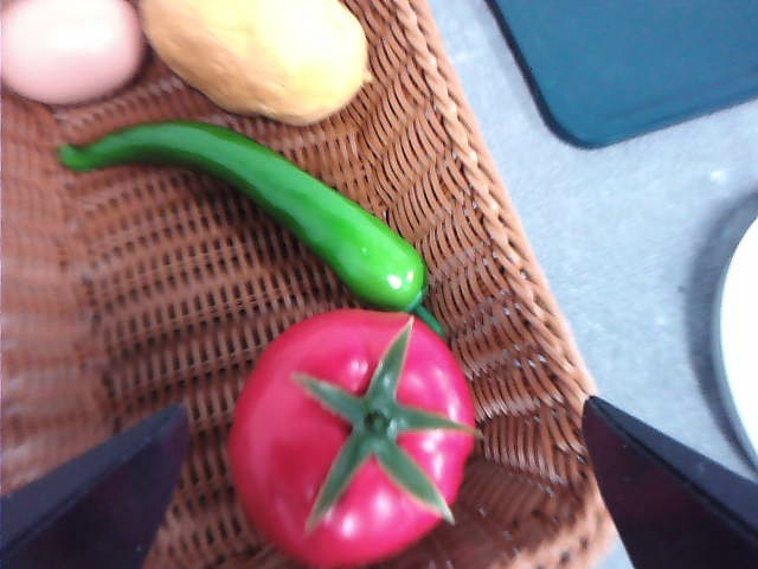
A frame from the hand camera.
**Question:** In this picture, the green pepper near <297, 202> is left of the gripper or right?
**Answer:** left

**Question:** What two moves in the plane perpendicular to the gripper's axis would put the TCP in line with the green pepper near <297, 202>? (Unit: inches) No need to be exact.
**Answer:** 1 inch to the left / 1 inch up

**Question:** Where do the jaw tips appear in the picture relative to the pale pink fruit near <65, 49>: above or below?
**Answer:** below

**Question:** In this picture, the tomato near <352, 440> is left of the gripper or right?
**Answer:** left

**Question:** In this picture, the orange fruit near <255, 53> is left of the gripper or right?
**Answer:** left

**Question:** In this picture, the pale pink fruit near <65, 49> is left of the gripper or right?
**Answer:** left

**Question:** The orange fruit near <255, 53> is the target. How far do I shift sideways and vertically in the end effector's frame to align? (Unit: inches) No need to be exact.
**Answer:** 2 inches to the left; 3 inches up

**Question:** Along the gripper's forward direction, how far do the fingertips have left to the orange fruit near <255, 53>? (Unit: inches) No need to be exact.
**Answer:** roughly 5 inches

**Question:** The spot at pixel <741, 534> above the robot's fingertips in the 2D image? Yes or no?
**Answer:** no

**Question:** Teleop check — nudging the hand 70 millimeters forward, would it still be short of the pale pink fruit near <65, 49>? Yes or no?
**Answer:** yes

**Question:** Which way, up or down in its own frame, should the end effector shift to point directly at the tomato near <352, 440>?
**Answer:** down

